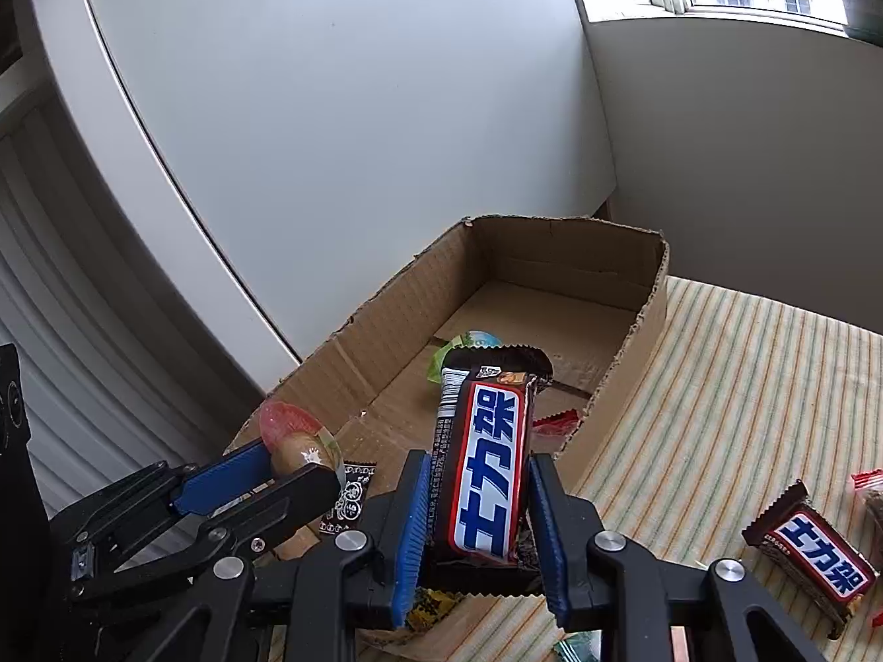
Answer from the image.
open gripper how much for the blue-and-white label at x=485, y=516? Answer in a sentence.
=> I'd put it at 0.6 in.
